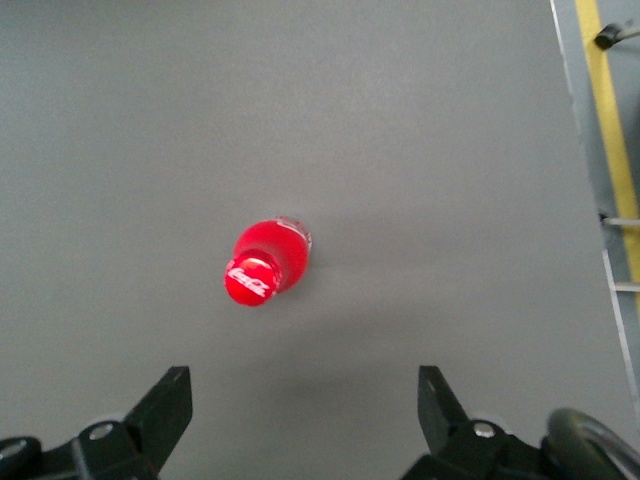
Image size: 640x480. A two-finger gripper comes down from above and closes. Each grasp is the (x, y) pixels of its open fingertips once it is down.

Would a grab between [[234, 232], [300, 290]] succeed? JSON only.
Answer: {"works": true}

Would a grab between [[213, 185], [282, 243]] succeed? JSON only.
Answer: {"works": false, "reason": "finger_hits_object"}

